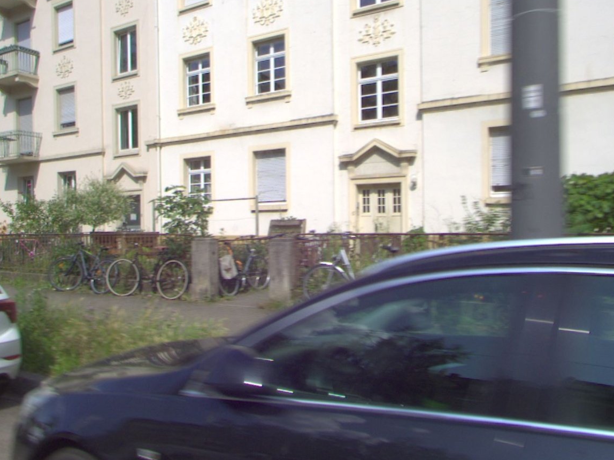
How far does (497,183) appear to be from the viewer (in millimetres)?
12567

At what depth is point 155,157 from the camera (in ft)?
59.6

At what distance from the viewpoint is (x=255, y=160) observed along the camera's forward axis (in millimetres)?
16095

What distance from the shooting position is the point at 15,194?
22464 millimetres

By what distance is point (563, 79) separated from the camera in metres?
3.29

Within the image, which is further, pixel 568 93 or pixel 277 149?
pixel 277 149

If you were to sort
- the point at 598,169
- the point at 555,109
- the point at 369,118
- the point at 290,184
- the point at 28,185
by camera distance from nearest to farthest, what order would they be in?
the point at 555,109
the point at 598,169
the point at 290,184
the point at 369,118
the point at 28,185

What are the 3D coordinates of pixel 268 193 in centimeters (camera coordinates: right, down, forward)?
(-118, -108, 1595)

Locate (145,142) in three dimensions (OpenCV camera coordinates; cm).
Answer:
(-570, -295, 1835)

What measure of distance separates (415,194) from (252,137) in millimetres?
5407

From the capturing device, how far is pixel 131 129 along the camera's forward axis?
62.6 feet

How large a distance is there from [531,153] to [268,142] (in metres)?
12.8

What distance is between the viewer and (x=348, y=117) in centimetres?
1445

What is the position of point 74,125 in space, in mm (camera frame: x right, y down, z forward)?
(-11201, -4821, 24863)

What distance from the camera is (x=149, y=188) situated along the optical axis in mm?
18410

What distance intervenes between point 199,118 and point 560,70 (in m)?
14.9

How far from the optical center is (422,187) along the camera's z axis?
13.5m

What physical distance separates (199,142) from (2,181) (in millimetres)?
11660

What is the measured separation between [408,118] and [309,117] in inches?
114

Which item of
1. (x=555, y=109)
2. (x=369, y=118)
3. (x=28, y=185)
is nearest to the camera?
(x=555, y=109)

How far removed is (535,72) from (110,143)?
60.6ft

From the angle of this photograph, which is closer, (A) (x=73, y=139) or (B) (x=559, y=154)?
(B) (x=559, y=154)

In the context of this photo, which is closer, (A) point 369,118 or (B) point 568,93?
(B) point 568,93
